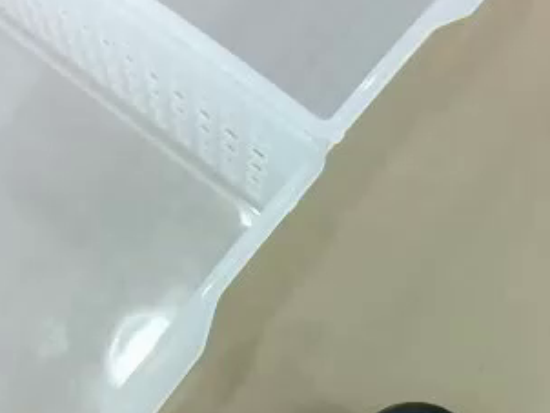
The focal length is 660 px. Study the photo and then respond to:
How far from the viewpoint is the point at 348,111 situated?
0.206 m

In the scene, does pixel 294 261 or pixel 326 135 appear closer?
pixel 326 135

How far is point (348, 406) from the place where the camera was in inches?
9.92

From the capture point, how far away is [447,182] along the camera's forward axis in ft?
0.914

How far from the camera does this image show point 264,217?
0.198 metres

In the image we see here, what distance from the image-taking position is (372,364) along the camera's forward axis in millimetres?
257

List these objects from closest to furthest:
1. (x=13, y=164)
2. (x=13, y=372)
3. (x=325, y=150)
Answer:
(x=325, y=150)
(x=13, y=372)
(x=13, y=164)

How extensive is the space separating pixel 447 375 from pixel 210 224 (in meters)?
0.114

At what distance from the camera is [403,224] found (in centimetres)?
27.3

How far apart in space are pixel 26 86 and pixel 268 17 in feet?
0.373

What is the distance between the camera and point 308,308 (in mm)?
263

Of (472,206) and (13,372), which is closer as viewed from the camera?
(13,372)

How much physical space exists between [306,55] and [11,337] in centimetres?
17.4

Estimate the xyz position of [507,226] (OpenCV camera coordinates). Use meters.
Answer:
(0.100, 0.007, 0.274)

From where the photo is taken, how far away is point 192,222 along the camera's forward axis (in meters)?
0.269

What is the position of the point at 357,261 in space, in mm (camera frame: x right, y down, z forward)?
(34, 22, 268)

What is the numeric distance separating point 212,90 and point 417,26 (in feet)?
0.236

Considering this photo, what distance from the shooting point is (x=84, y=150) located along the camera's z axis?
278mm

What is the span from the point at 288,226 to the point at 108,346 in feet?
0.287

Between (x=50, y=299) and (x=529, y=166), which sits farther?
(x=529, y=166)

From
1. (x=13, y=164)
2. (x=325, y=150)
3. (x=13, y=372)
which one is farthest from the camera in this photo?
(x=13, y=164)

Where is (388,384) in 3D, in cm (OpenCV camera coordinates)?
(4.5, 7.1, 25.5)

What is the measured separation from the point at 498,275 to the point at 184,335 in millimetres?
145
